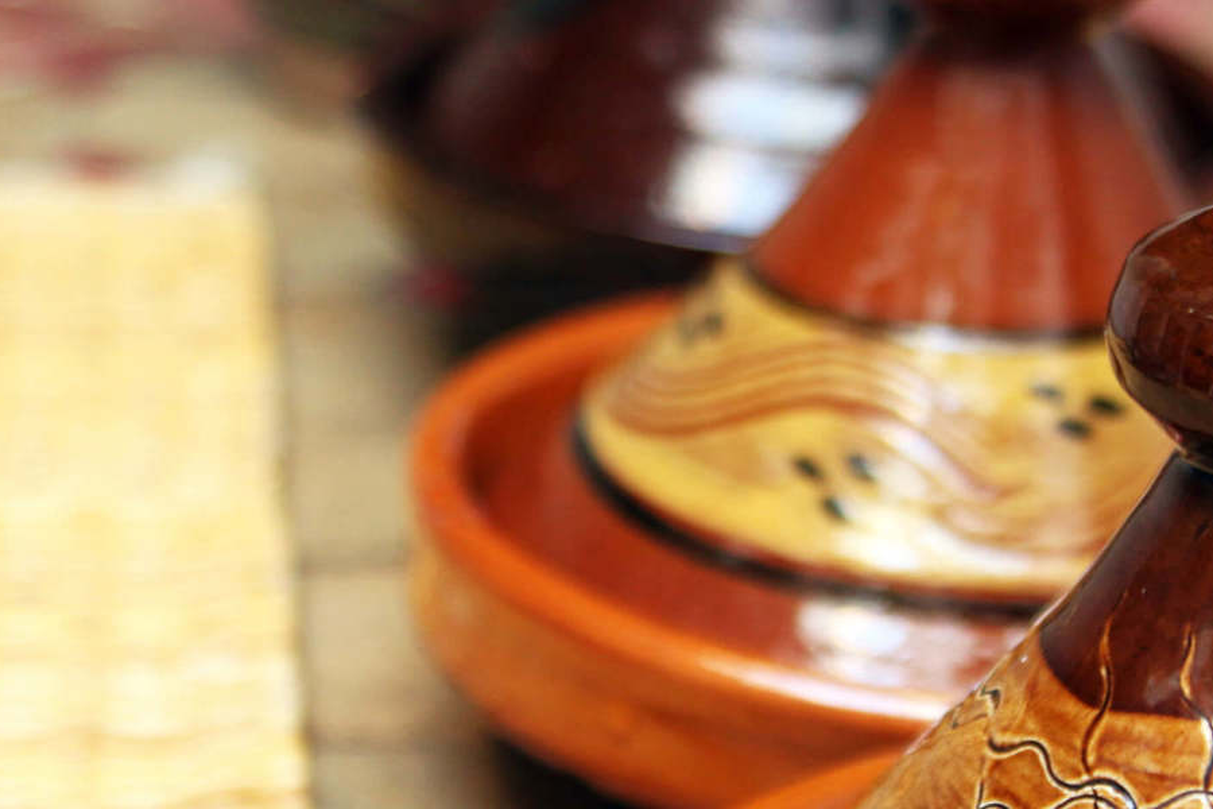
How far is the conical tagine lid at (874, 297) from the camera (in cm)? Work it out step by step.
Edges: (581, 437), (1165, 437)
Actual size ≈ 13.8 cm
Size in pixels = 1165 − 581 = 584 px
Focal length ≈ 2290 px
Depth = focal length × actual size ÷ size in pixels = 2290 × 13.8 ÷ 584 = 54.1 cm
